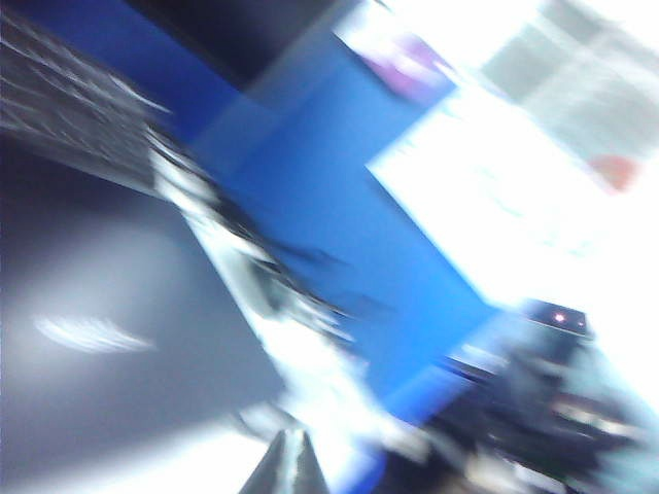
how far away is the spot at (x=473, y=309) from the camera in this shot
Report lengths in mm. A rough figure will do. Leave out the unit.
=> 718
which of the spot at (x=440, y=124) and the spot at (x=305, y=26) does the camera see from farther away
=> spot at (x=440, y=124)
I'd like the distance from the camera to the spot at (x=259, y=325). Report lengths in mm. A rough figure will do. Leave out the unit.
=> 474
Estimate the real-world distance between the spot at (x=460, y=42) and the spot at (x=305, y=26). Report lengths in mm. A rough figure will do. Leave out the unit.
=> 370
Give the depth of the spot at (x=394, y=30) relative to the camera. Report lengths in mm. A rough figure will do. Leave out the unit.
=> 812
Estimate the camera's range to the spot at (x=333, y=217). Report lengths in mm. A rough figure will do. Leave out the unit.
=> 812
